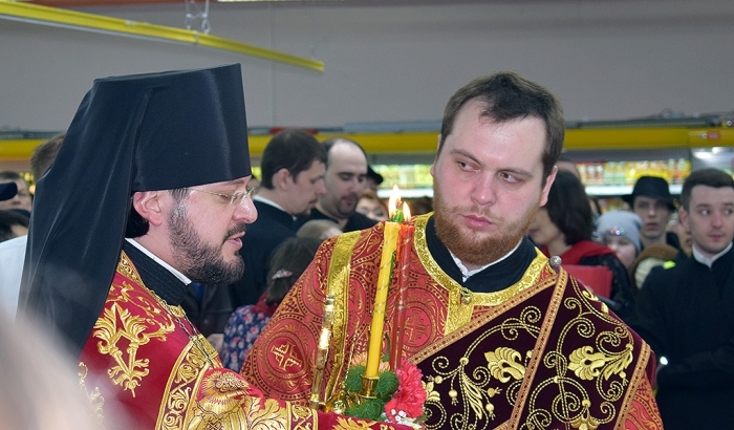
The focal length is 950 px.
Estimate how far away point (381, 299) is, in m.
1.646
